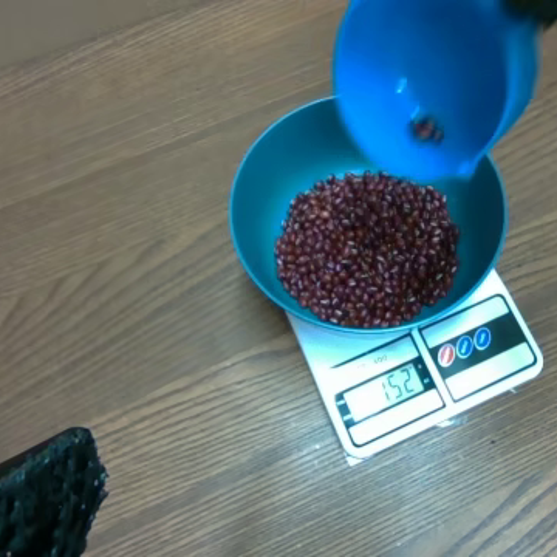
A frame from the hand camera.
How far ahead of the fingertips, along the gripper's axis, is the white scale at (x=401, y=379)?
approx. 20.8 cm
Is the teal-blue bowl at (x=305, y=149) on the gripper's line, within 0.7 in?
nope
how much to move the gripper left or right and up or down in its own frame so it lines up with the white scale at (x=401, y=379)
right 3.8 cm / down 14.0 cm
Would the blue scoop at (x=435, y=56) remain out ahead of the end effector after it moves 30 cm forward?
nope
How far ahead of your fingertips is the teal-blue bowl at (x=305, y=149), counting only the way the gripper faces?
approx. 28.9 cm
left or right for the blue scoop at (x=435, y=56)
right
